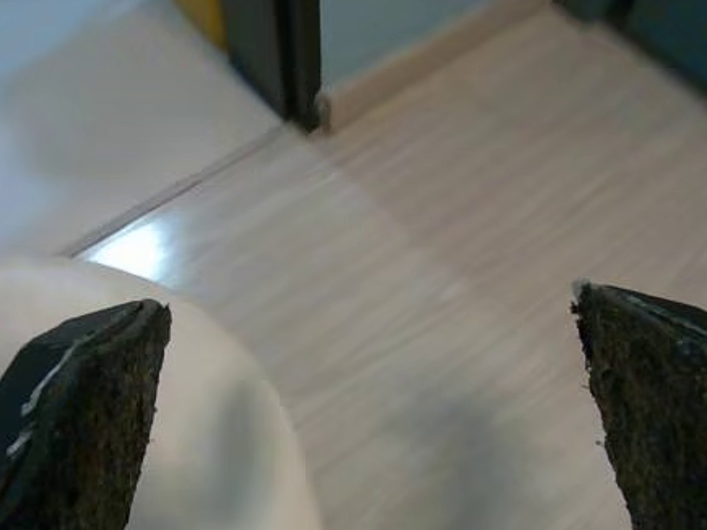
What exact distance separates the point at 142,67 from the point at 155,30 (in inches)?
3.03

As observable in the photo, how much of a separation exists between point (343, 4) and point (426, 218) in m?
0.271

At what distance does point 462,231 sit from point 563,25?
1.255ft

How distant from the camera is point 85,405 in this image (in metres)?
0.073

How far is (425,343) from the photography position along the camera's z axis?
74.7 centimetres

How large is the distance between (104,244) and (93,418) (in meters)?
0.772

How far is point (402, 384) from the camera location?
719 millimetres

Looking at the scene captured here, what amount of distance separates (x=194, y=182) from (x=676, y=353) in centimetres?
80.9

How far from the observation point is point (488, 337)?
0.754m

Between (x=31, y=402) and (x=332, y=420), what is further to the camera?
(x=332, y=420)

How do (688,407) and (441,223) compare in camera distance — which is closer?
(688,407)

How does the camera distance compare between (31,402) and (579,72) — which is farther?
(579,72)

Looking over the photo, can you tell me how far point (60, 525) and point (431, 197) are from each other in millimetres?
791

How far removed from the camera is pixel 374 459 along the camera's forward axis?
673 millimetres

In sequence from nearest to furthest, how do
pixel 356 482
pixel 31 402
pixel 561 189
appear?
pixel 31 402, pixel 356 482, pixel 561 189

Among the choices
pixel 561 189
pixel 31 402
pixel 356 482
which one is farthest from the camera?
pixel 561 189

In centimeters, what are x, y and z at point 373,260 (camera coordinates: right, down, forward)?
(2.2, -0.5, 80.0)

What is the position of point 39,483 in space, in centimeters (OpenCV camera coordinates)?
(-3.0, 2.1, 6.2)

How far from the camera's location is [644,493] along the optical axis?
0.290 ft

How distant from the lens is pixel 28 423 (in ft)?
0.214

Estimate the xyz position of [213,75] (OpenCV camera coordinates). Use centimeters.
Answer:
(-19.9, -26.9, 92.4)

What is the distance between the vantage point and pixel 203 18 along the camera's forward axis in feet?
3.043

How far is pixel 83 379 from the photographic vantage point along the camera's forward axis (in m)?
0.072
